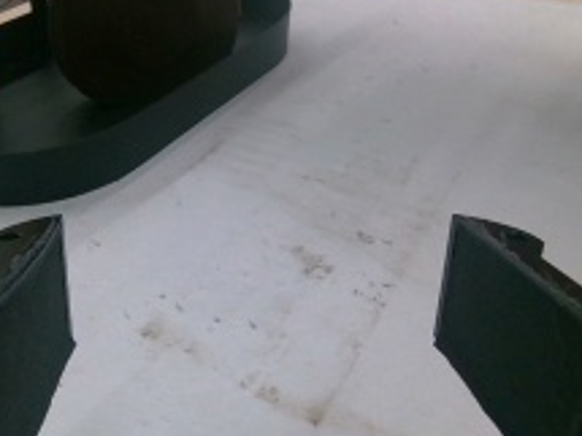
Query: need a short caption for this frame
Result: Open gripper over a stained white surface
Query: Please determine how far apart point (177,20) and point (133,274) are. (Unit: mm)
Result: 157mm
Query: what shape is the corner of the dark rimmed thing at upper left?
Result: It's rounded, with the rim curving around rather than meeting at a sharp point.
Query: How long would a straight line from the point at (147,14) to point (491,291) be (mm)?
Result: 271mm
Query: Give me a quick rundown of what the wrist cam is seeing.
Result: Two dark gripper fingers, spread apart, come in from the left and right edges over a whitish surface with brown smudges and scuffs. At the top left there's part of a dark tray-like item with a raised rim and a dark brown object in it. Nothing is between the fingers.
